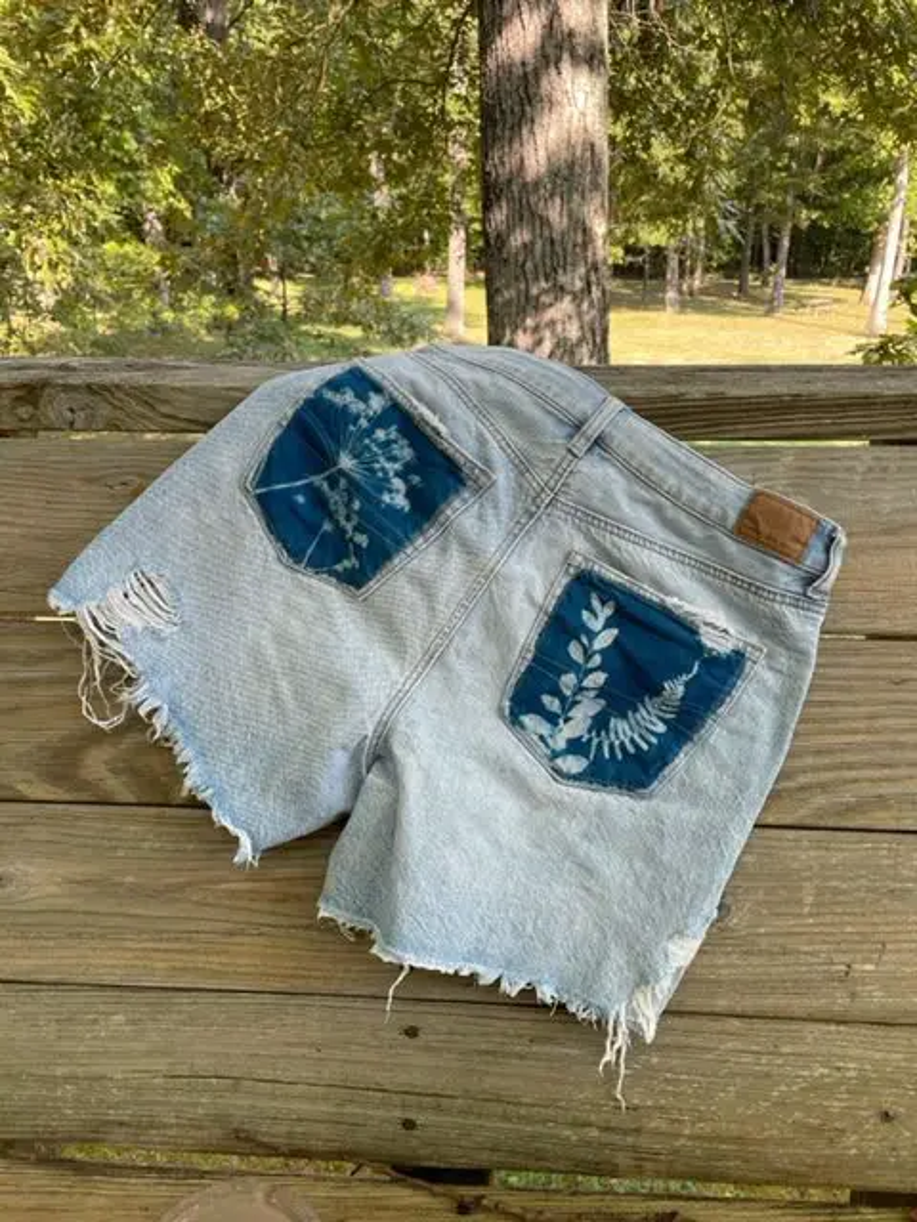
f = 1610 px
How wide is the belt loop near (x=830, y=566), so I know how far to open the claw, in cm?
Looks like 1.0 cm.

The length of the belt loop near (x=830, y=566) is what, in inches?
Around 2.0 in, longest side.

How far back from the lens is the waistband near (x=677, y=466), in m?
I'd say 1.180 m.

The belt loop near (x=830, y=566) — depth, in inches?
Estimated at 45.8 in.

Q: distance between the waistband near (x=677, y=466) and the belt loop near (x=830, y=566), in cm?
That's roughly 13.2 cm.

